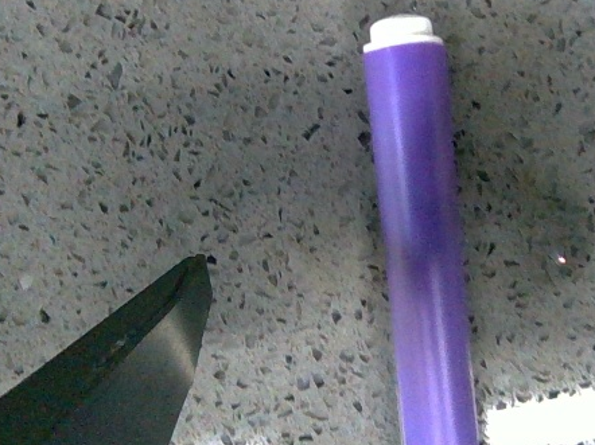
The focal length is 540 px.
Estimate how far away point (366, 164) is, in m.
0.111
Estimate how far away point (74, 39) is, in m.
0.110
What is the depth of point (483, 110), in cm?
11.1
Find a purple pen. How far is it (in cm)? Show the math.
Pixel: (404, 57)
Endpoints: (387, 252), (461, 245)
Span in pixels = sqrt((461 - 387)^2 + (252 - 245)^2) = 74 px
True span ≈ 1.4 cm
Depth = focal length * true span / span in pixels = 540 * 1.4 / 74 = 10.2 cm
